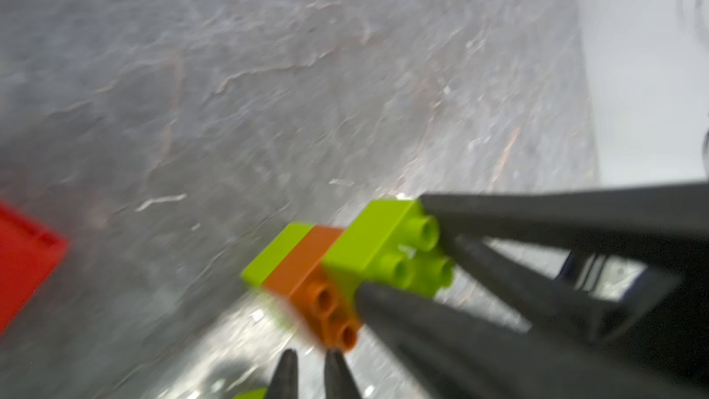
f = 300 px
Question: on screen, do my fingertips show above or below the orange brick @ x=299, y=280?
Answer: below

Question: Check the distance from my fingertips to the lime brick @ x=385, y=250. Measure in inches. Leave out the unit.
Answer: 1.7

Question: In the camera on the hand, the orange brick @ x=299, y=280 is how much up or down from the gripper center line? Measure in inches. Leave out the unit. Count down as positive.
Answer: -0.8

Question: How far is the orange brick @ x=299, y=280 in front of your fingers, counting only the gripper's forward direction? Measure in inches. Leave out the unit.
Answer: 0.5

